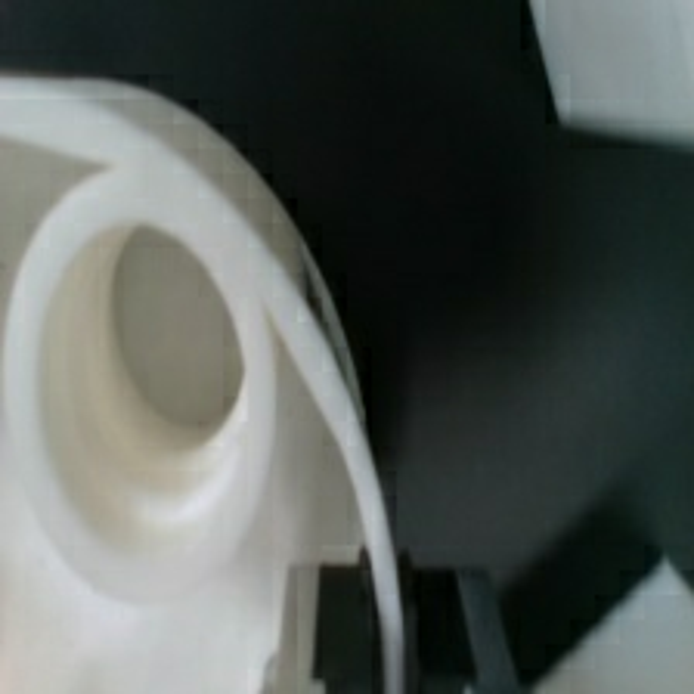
Between the seat seen at x=156, y=342 and the point at x=630, y=453, the one that lies farther from the camera is the point at x=630, y=453.
From the look of it, the point at x=491, y=543 is 11 cm from the camera.
The camera sees the point at x=466, y=178 at a depth of 9 cm.
In this image, the depth of the point at x=354, y=302 is roughly 9 cm.
Along the camera's viewing axis, the point at x=618, y=512 is 11 cm out.
